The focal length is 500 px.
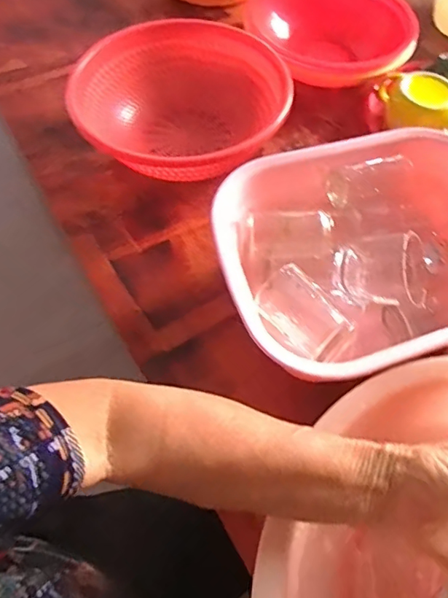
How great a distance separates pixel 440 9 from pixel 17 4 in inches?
27.56

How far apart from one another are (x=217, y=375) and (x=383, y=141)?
0.298 metres

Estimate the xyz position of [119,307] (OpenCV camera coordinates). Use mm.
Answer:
(-109, 5, 560)

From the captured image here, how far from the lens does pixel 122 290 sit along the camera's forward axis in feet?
1.882

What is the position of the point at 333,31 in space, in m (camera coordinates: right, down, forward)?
(0.169, -0.420, 0.719)

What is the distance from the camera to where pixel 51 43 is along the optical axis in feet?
2.554

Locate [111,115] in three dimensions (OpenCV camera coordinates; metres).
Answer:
(-0.141, -0.235, 0.633)

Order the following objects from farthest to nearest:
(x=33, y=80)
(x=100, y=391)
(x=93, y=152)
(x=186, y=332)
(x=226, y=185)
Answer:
(x=33, y=80) → (x=93, y=152) → (x=186, y=332) → (x=226, y=185) → (x=100, y=391)

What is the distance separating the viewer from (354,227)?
0.531 metres

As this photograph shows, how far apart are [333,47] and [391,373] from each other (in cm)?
56.8

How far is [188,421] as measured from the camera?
1.096 feet

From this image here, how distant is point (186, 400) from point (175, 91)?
512 millimetres

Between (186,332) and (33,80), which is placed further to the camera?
(33,80)

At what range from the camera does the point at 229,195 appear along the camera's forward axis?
19.34 inches

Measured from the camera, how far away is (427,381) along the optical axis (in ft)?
1.303

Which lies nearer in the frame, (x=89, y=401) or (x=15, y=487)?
(x=15, y=487)

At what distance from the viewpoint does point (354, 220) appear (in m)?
0.530

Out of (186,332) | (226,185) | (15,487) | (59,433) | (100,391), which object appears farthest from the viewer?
(186,332)

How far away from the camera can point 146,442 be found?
327 millimetres

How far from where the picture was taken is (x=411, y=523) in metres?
0.323

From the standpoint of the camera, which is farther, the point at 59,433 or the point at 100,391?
the point at 100,391

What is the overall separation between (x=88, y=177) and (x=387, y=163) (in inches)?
14.52

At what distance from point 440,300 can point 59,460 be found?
0.372 meters
